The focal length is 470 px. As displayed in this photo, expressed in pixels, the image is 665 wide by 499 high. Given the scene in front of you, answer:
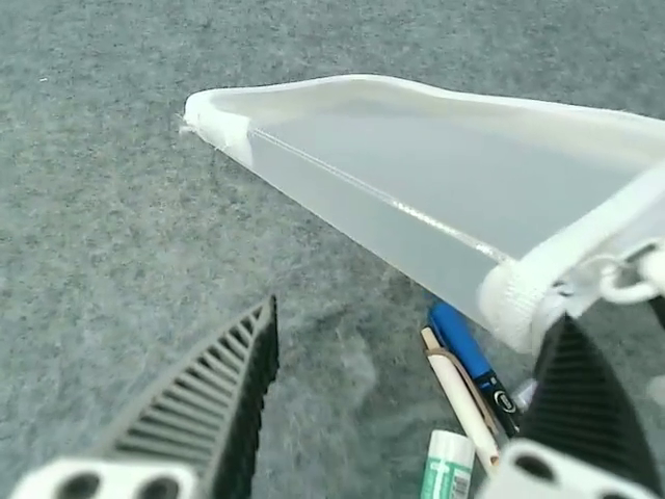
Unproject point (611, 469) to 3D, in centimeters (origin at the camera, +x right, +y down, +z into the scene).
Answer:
(4.5, 3.5, 7.5)

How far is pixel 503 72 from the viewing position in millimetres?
340

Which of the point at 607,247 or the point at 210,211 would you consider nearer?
the point at 607,247

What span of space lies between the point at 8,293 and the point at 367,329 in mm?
180

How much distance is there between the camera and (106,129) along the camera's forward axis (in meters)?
0.283

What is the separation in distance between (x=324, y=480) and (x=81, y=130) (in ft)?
0.781

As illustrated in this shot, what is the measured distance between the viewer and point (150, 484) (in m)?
0.071

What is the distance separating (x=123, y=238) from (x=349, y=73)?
18.5 cm

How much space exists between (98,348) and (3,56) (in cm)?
21.3

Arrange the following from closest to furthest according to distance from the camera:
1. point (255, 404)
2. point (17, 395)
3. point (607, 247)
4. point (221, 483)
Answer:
point (221, 483) < point (255, 404) < point (607, 247) < point (17, 395)

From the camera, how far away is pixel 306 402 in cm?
22.3

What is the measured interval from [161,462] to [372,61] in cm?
31.0

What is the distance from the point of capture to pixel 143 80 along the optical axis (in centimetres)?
30.3

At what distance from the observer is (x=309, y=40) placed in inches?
13.23

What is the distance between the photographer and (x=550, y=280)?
12.0 cm

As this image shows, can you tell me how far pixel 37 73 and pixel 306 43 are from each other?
175 millimetres

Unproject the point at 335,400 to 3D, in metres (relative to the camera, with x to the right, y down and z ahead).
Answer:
(0.001, 0.071, 0.225)

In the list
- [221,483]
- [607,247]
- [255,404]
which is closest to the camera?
[221,483]

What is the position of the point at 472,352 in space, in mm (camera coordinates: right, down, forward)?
(70, 51, 235)

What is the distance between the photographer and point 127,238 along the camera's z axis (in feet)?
0.828

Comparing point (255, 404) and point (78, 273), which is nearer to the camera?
point (255, 404)

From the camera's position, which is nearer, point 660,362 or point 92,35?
point 660,362

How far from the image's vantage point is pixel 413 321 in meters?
0.245
